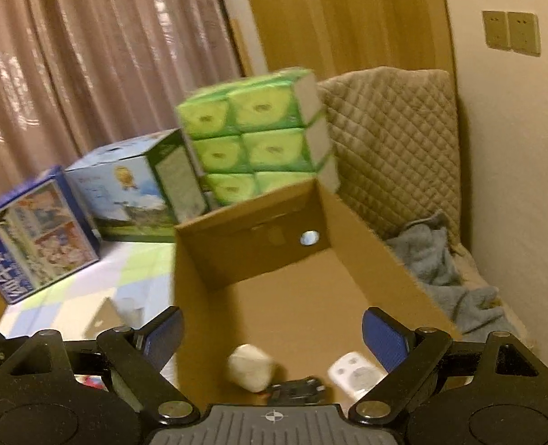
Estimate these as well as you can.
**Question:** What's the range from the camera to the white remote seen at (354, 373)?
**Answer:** Approx. 320 mm

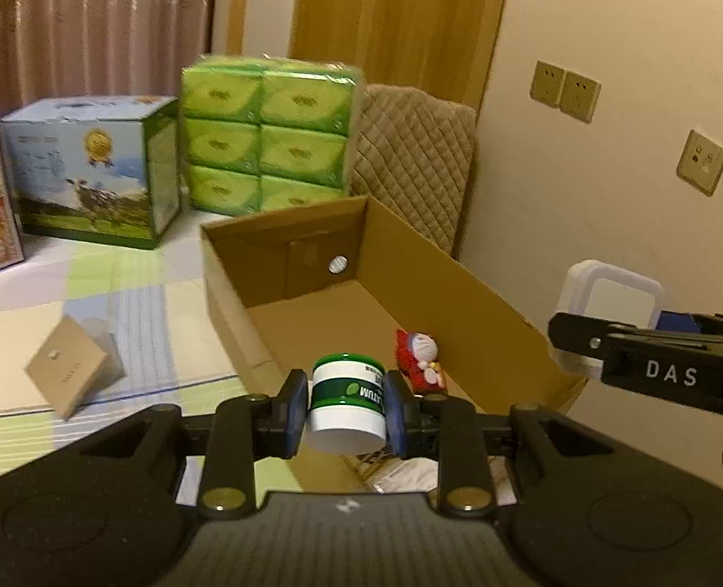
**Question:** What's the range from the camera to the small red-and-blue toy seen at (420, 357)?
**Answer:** Approx. 426 mm

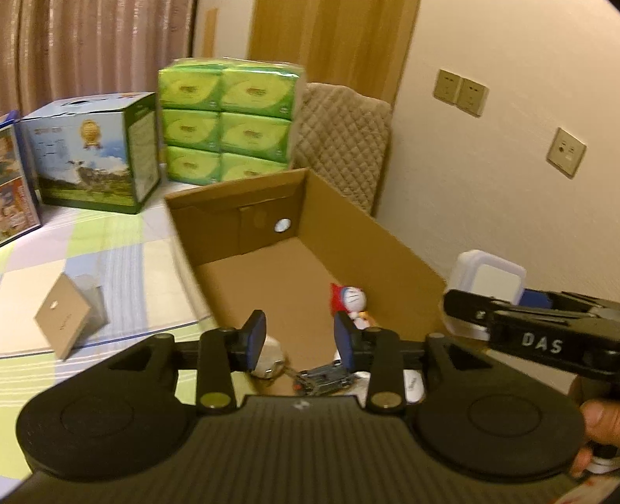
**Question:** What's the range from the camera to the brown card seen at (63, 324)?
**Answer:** Approx. 254 mm

